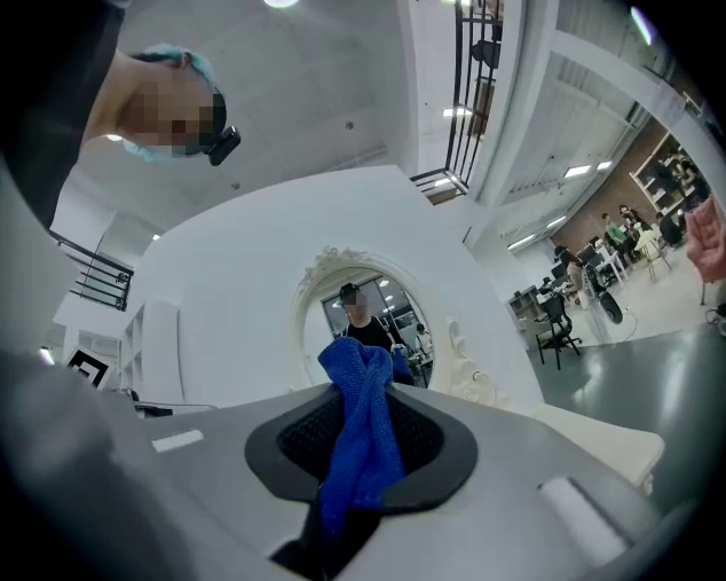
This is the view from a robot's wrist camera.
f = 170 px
Prompt: depth from camera for the surface at 482,196
(in mm) Digits only.
Response: 2340

Prompt: Which sits further from the lens, the surface at 444,307 or the surface at 431,234?
Response: surface at 431,234

Prompt: Would you say the surface at 302,320 lies more than 1000 mm from where the camera is?
Response: no

Prompt: Distance of the surface at 375,237 from camera < 300 mm?
Response: no

Prompt: How far back from the lens is the surface at 322,240 (mm)? Digits only.
Response: 762

Prompt: How far is the surface at 334,277 from where the picture was taken (mm)? Digits only.
Response: 706

Prompt: How far off is the surface at 482,196 from the surface at 375,237 (mm)? Digits only.
Response: 2855

